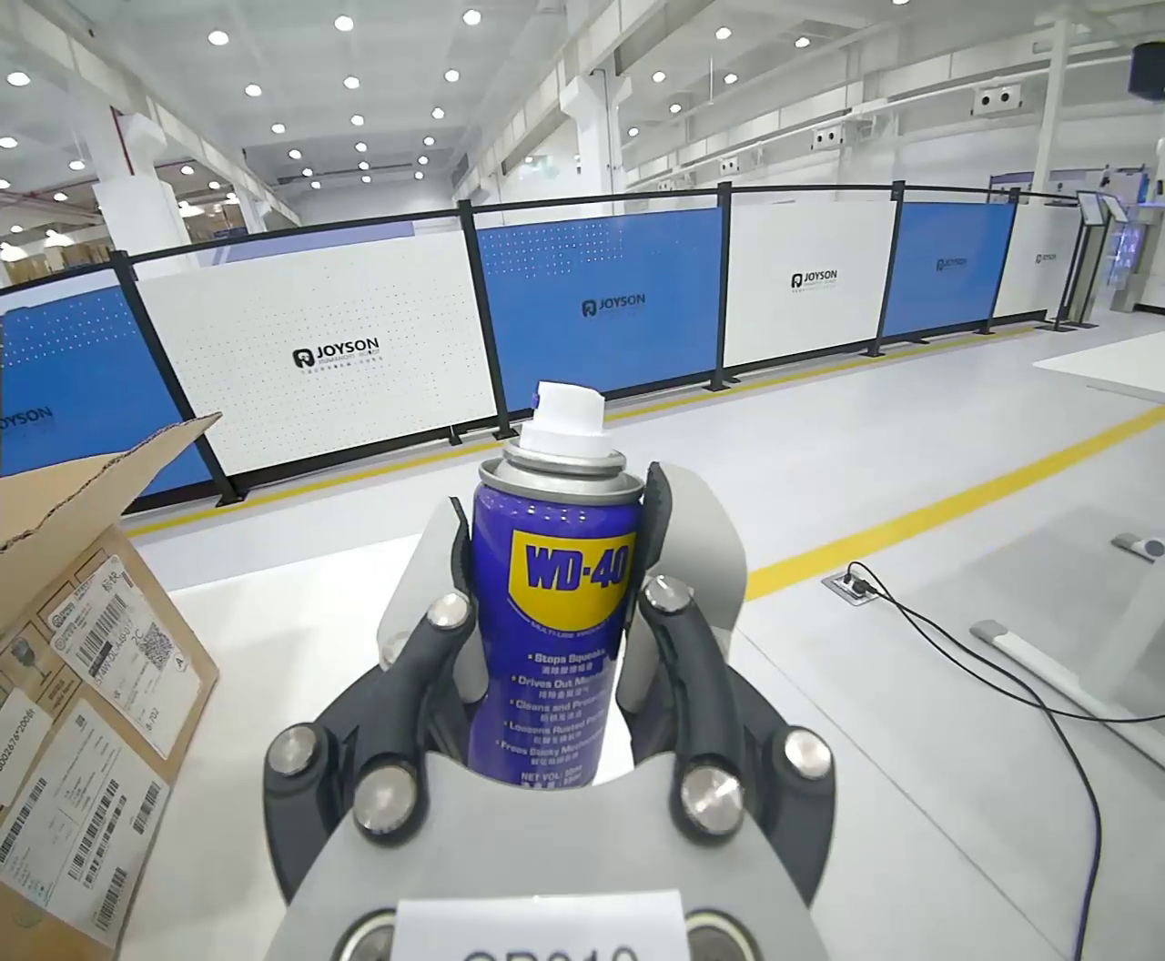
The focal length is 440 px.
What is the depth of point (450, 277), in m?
2.151
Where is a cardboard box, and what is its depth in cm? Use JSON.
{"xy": [106, 682], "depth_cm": 26.0}
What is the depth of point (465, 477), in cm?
202.4
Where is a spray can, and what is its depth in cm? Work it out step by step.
Location: (556, 505)
Endpoints: (474, 574), (626, 597)
Size in pixels = √((626 - 474)² + (597 - 574)²) = 154 px
Actual size ≈ 3.6 cm
Depth = focal length · actual size / size in pixels = 440 · 3.6 / 154 = 10.3 cm
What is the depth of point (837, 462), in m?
1.796
